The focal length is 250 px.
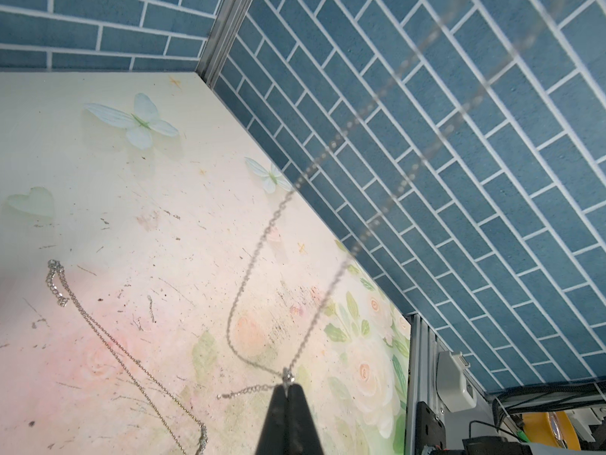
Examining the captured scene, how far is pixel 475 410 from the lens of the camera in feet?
1.927

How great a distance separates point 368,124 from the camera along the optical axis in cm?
50.8

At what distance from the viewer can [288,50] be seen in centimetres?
50.4

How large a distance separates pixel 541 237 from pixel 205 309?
580mm

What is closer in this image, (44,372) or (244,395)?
(44,372)

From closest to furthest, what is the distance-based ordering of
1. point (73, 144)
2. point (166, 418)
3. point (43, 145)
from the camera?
point (166, 418) → point (43, 145) → point (73, 144)

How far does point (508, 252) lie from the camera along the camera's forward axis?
513 millimetres

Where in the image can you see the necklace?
[289, 376]

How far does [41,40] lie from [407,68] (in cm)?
51.3

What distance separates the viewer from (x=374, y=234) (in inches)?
23.56

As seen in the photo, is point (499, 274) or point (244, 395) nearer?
point (244, 395)

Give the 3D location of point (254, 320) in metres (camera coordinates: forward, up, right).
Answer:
(0.326, -0.116, -0.064)

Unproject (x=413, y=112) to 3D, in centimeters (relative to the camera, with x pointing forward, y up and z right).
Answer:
(47.6, 18.8, 19.3)

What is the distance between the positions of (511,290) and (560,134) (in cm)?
28.2

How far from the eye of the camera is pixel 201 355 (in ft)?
0.858

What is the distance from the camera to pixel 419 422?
430 millimetres

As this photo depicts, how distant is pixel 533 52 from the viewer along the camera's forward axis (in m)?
0.397

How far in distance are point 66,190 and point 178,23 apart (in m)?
0.335
